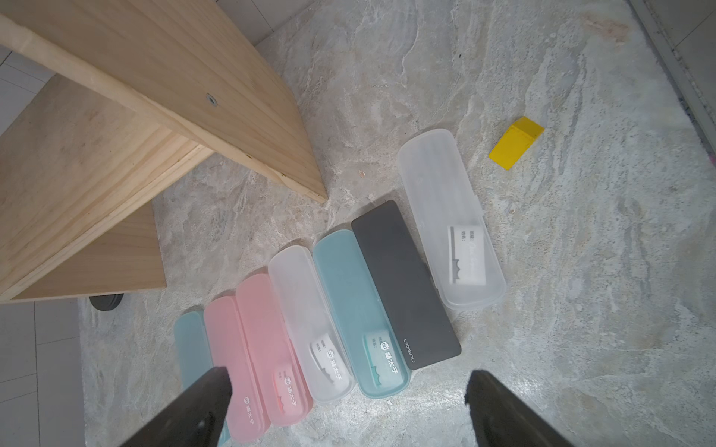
Distance, please: fingertips to the black case at <418, 319>.
(A) 0.155 meters (B) 0.245 meters
(B) 0.245 meters
In the direction the gripper is pointing, how far off is the pink pencil case at <279, 376>?
(A) 0.143 meters (B) 0.206 meters
(B) 0.206 meters
My camera shows the yellow block; should I move up or down in this frame to point straight at it?
(A) up (B) down
(A) up
What is the fingertip distance to the light blue pencil case at <381, 373>?
(A) 0.273 meters (B) 0.564 meters
(A) 0.273 meters
how much left or right till im lined up with the yellow block
(A) 0.198 meters to the left (B) 0.198 meters to the right
(B) 0.198 meters to the right
